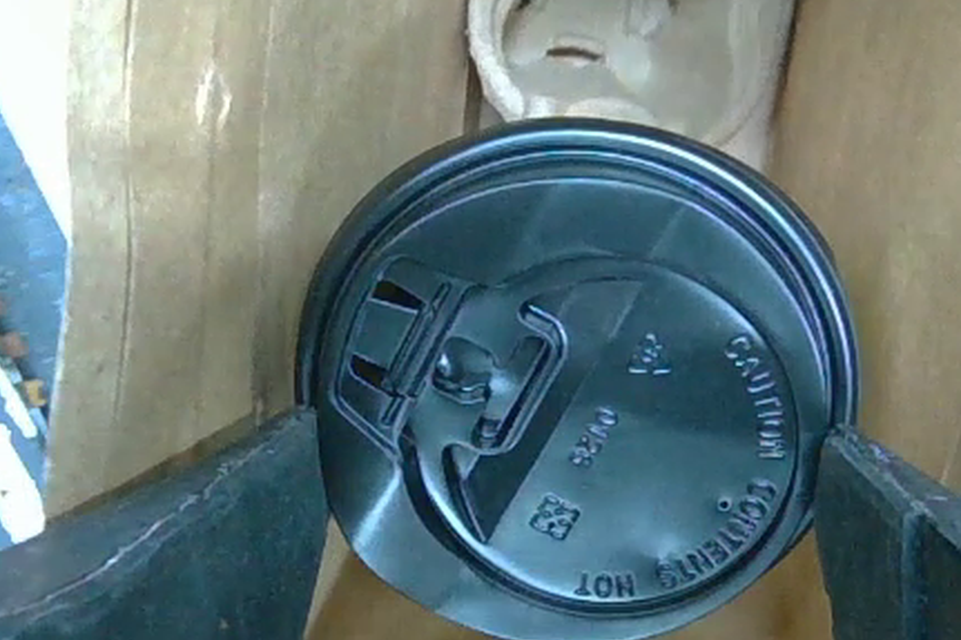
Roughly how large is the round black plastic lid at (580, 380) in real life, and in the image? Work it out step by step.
True size ≈ 8.0 cm
Edges: (323, 452), (845, 307)
Size in the image = √((845 − 323)² + (452 − 307)²) = 542 px
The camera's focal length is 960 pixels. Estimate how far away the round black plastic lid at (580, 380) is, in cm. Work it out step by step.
Depth = focal length × true size ÷ size in the image = 960 × 8.0 ÷ 542 = 14.2 cm
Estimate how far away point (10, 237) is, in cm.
29.9
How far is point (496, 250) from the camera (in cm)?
13.6
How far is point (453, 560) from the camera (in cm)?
14.5
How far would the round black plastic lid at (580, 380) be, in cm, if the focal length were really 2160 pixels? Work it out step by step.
Depth = focal length × true size ÷ size in the image = 2160 × 8.0 ÷ 542 = 31.9 cm
